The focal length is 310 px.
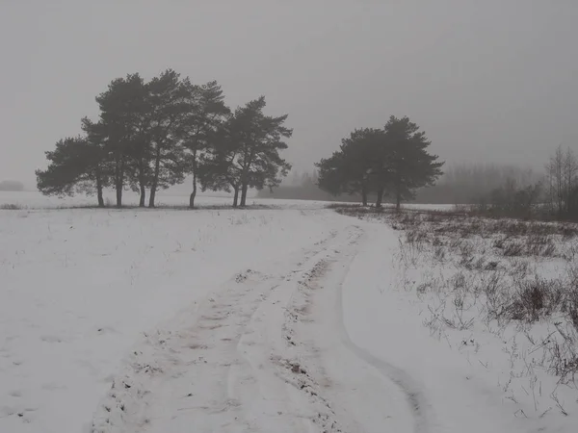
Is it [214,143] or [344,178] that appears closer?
[214,143]

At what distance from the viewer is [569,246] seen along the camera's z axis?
11.1 m

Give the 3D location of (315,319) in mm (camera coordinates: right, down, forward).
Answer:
(454, 1774, 5258)

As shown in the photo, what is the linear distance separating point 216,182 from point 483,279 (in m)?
27.4

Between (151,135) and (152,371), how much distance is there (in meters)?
26.8

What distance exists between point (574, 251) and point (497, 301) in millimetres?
6919

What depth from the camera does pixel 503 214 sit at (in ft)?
82.5

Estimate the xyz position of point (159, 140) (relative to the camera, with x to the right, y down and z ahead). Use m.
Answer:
(-11.61, -6.77, 27.50)

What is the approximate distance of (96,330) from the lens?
466 centimetres

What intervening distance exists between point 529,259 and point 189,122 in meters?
27.1

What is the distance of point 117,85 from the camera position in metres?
26.6

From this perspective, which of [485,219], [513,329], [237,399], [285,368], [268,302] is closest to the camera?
[237,399]

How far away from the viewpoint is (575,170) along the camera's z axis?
135ft

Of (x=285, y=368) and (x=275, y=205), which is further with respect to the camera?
(x=275, y=205)

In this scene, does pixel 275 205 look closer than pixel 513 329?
No

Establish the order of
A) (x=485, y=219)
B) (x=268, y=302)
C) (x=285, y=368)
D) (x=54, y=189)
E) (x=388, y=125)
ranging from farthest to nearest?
(x=388, y=125) > (x=54, y=189) > (x=485, y=219) > (x=268, y=302) > (x=285, y=368)

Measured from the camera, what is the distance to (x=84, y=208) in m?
26.5

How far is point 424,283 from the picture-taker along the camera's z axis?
7145mm

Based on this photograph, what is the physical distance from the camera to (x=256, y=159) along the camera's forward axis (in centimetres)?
3316

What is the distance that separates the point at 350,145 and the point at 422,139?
8.89 meters

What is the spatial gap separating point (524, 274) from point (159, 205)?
3188 cm

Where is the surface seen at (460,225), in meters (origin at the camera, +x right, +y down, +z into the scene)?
(9.86, 0.52, 17.59)

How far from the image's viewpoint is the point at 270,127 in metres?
32.8
